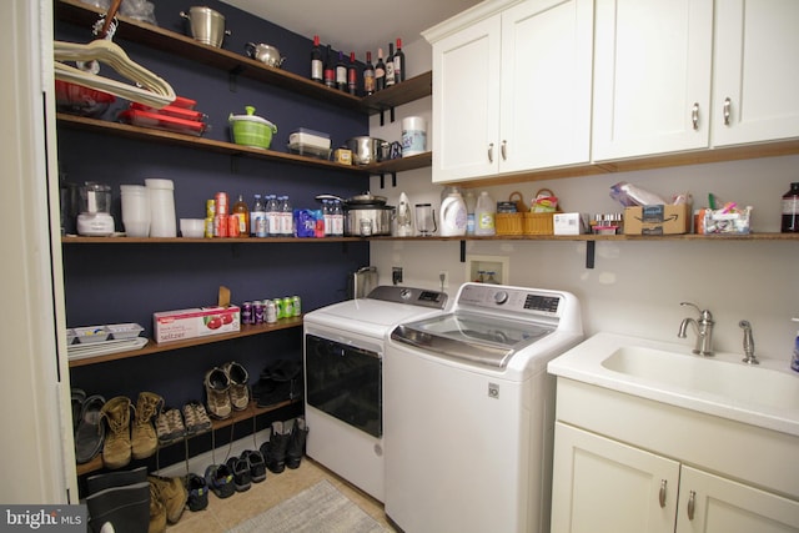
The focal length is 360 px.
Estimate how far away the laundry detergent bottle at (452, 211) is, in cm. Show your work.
Edge pixels: (453, 186), (453, 236)
Physical size across the view ≈ 27.7 cm
Apparent size = 236 − 186 = 50 px
Distance from the camera = focal length × physical size / apparent size = 360 × 27.7 / 50 = 199.4 cm
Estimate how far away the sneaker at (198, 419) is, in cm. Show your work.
Edge pixels: (197, 401), (197, 433)
Physical size across the view ≈ 16.8 cm
Apparent size = 433 − 401 = 32 px
Distance from the camera = focal length × physical size / apparent size = 360 × 16.8 / 32 = 189.0 cm
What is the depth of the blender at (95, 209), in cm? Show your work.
Edge pixels: (95, 182), (95, 236)
Physical size across the view ≈ 22.6 cm
Apparent size = 236 − 182 = 54 px
Distance from the camera = focal length × physical size / apparent size = 360 × 22.6 / 54 = 150.7 cm
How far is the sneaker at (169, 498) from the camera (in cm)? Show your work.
Edge pixels: (152, 474), (173, 524)
Physical size across the view ≈ 26.6 cm
Apparent size = √((173 − 152)² + (524 − 474)²) = 54 px
Distance from the camera = focal length × physical size / apparent size = 360 × 26.6 / 54 = 177.3 cm
